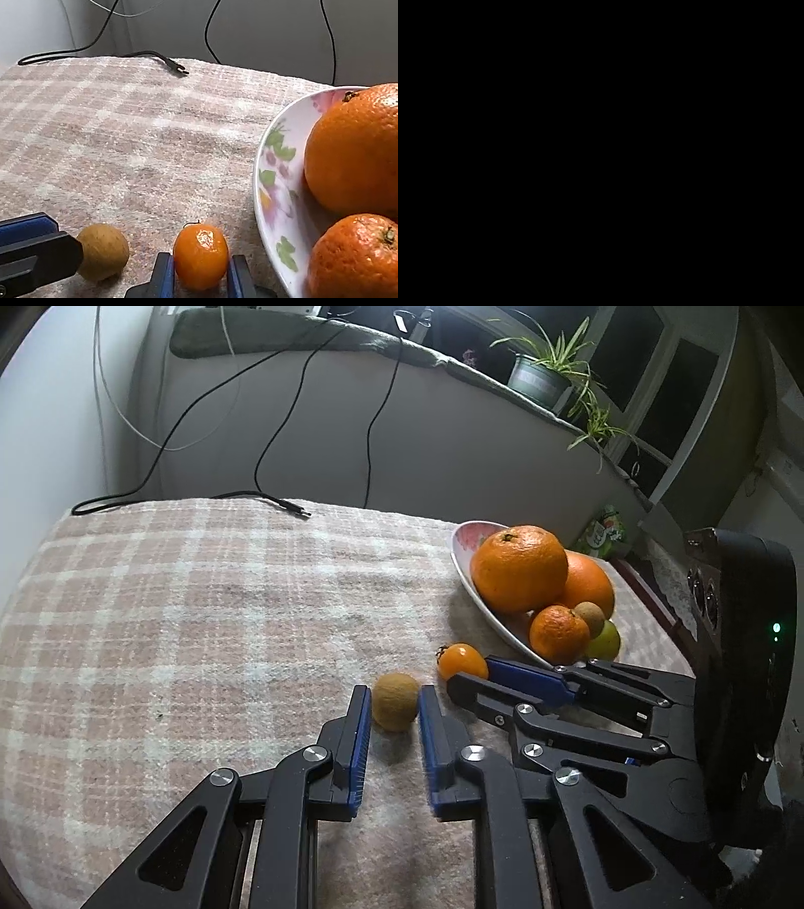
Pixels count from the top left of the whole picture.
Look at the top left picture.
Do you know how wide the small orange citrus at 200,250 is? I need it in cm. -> Just about 2.2 cm.
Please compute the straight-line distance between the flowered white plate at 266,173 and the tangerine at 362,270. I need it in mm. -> About 65 mm apart.
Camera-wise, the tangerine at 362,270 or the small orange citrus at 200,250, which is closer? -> The tangerine is nearer.
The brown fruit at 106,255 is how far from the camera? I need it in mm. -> Approximately 121 mm.
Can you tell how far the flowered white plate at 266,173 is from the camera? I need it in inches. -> The depth is 5.1 in.
